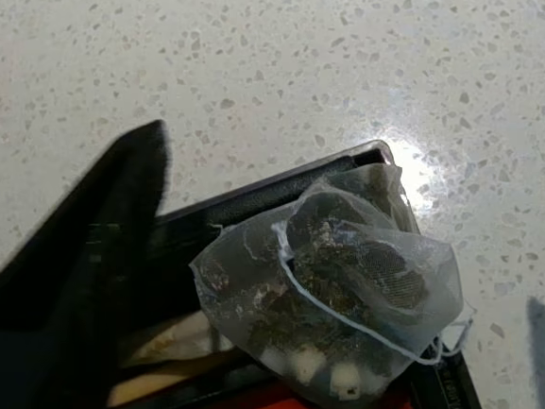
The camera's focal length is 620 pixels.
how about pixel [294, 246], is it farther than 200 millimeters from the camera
No.

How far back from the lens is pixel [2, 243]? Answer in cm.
26.2 centimeters.

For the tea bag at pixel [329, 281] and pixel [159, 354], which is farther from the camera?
Pixel [159, 354].

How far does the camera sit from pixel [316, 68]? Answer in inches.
9.9 inches.

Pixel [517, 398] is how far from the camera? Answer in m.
0.212 meters.

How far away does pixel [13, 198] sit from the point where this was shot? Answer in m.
0.266 meters.

